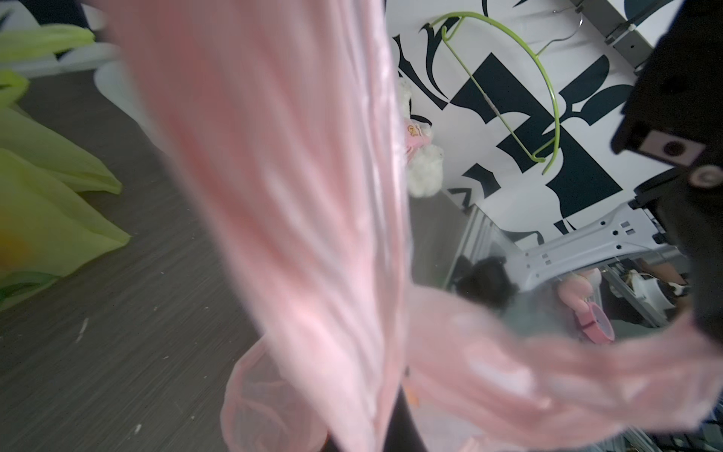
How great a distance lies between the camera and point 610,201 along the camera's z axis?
60.4 cm

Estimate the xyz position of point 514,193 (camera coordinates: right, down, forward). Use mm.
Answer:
(411, -62, 712)

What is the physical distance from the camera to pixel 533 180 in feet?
2.19

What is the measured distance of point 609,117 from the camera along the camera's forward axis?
0.53 m

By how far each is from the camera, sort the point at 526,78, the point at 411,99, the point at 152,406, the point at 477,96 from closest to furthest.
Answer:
the point at 152,406 < the point at 526,78 < the point at 477,96 < the point at 411,99

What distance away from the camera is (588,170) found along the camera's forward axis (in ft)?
1.96

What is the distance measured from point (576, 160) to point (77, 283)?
0.90 metres

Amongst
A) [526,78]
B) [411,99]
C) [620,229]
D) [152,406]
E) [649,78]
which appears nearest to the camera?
[649,78]

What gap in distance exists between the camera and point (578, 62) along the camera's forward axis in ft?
1.67

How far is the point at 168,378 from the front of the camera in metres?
0.29

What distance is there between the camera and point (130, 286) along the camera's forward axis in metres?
0.31

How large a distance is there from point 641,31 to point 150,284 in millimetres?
844

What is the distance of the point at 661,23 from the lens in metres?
0.42

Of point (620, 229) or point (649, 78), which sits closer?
point (649, 78)

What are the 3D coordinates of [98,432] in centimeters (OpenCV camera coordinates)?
(-26.8, 19.9, 25.1)

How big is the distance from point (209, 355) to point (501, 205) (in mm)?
758

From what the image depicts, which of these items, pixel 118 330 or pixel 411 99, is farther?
pixel 411 99

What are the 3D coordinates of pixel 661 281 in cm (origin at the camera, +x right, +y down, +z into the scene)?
(112.6, 23.1, 96.9)

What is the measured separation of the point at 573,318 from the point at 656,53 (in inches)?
34.89

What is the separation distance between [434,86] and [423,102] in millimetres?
49

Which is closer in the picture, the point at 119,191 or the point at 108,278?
the point at 108,278

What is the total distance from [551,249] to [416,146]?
34.6 centimetres

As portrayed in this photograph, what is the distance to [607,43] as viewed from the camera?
0.45 meters
